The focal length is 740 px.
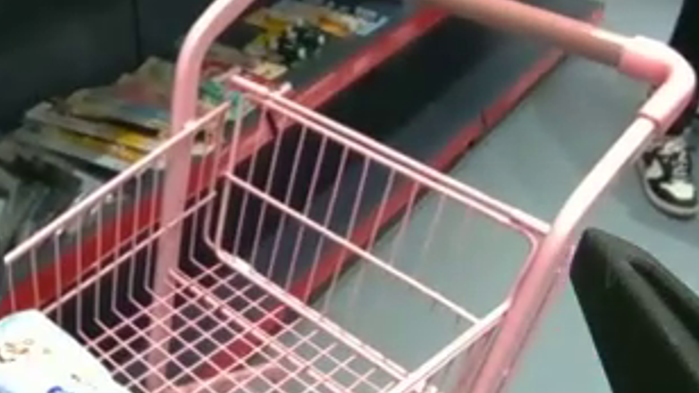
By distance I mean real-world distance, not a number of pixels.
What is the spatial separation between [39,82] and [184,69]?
0.495 metres

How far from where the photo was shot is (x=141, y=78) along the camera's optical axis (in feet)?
4.118

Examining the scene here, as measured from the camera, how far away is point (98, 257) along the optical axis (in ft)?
3.235

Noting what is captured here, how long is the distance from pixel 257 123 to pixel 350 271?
1.761ft

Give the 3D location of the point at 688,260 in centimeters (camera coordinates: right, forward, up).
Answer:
(74.1, 179.6, -15.2)

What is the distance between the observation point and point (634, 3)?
2760 mm

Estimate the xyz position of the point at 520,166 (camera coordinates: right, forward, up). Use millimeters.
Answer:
(420, 2007, 64)

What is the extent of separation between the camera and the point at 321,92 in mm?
1333

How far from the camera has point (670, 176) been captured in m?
1.926

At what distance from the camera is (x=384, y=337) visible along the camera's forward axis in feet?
5.114

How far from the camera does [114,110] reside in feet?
3.829

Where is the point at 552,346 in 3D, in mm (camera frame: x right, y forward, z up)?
(403, 1572, -311)

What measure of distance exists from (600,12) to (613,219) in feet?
2.879

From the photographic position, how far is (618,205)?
1.916 m

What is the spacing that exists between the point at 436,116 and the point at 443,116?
0.059ft

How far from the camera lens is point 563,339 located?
1.593 m
